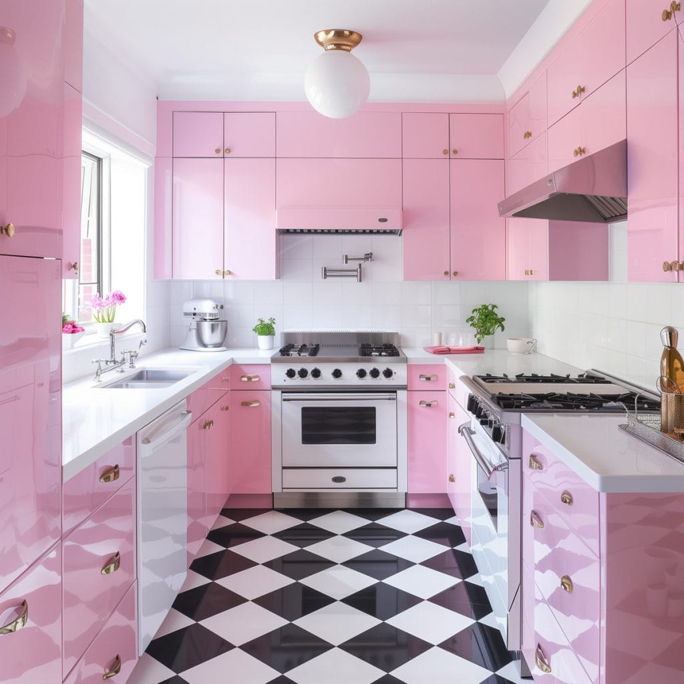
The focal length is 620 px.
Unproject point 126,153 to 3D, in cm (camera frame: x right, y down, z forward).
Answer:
(-118, -104, 342)

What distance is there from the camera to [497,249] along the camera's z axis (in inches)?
152

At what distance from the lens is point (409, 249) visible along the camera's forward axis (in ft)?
12.7

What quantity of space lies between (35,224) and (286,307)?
9.54 ft

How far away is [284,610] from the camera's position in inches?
102

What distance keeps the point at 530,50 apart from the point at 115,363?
2.61m

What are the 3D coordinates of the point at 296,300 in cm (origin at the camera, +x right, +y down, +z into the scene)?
(-31, -28, 424)

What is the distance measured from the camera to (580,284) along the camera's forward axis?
3273 mm

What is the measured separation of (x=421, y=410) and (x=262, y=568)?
1308 mm

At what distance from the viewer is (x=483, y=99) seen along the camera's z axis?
382 centimetres

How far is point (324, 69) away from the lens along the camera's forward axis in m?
3.08

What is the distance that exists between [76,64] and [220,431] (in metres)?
1.94

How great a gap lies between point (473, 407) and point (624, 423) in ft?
2.44

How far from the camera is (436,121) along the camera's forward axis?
3834 millimetres

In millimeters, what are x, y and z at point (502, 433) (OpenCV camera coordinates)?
(564, 320, 2186)

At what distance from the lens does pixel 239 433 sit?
12.1ft

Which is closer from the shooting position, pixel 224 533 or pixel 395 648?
pixel 395 648

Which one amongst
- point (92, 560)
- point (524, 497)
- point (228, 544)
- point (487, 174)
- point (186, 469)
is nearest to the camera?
point (92, 560)

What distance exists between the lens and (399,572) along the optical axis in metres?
2.91

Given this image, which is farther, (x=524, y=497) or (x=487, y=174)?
(x=487, y=174)

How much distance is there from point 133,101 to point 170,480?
2.15 m

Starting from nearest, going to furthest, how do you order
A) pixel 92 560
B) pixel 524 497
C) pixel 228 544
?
1. pixel 92 560
2. pixel 524 497
3. pixel 228 544

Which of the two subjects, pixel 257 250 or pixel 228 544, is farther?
pixel 257 250
